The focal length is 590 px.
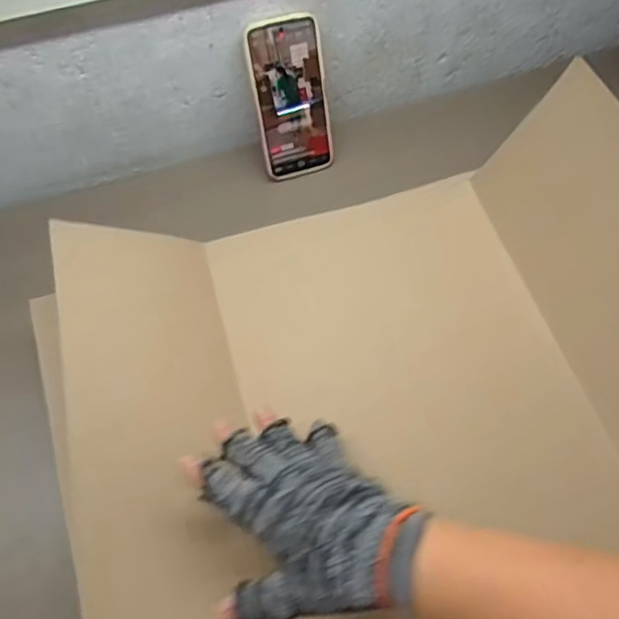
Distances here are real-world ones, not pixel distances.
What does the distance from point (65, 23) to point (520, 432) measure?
0.595 m

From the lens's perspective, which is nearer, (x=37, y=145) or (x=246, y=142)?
(x=37, y=145)

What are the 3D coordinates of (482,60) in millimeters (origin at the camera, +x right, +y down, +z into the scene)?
(223, -321, 755)

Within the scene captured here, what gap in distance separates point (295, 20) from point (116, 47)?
0.581 ft

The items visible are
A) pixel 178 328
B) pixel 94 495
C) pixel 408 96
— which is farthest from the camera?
pixel 408 96

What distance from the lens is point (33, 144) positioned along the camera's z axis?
637 millimetres

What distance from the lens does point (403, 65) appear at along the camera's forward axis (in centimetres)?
71.1

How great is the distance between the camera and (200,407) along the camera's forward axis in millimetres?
505

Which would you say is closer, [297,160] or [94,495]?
[94,495]

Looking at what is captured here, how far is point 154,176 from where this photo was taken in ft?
2.338

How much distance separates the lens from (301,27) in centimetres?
59.8

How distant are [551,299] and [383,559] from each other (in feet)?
0.990

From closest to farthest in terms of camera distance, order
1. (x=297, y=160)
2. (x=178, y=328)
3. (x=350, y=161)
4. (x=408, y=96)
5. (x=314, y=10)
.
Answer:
(x=178, y=328) < (x=314, y=10) < (x=297, y=160) < (x=408, y=96) < (x=350, y=161)

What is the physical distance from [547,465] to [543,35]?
529 mm

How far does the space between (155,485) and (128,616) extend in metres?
0.091

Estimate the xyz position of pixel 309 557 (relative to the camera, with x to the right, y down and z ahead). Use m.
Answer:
(0.000, 0.153, 0.371)

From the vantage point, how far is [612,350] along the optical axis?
0.503 metres

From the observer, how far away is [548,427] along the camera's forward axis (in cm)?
61.3

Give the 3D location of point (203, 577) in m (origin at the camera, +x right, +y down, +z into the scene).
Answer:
(-0.078, 0.198, 0.445)

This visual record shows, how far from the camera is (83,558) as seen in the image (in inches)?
16.28

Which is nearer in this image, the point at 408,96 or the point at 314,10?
the point at 314,10

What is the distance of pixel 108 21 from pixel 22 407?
0.378 metres

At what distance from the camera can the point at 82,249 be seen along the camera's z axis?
0.490 metres
